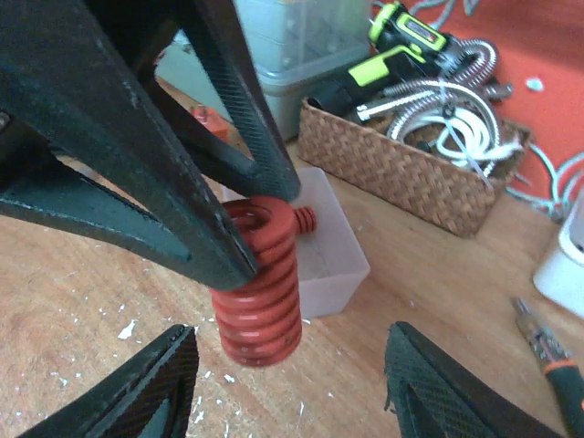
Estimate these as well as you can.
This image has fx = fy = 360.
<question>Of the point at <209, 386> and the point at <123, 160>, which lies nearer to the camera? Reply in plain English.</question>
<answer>The nearer one is the point at <123, 160>.</answer>
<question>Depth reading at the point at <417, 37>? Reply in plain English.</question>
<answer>Looks like 18.1 inches.</answer>
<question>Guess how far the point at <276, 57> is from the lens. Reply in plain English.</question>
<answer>17.1 inches from the camera.</answer>
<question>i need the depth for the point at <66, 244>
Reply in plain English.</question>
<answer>14.6 inches from the camera.</answer>
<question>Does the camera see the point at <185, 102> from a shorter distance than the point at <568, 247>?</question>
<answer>nope</answer>
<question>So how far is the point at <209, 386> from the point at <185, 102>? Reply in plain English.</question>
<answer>About 18.6 inches apart.</answer>
